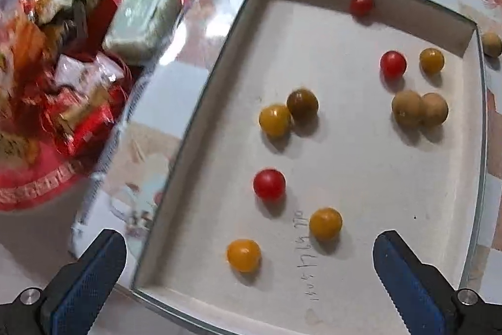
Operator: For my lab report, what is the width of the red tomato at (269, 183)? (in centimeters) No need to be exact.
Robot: Maybe 2 centimeters.
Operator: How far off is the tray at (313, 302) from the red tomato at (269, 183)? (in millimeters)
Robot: I'd say 89 millimeters.
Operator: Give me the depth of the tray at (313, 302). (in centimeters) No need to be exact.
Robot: It's 18 centimeters away.
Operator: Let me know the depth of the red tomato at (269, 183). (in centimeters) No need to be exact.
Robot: That's 19 centimeters.
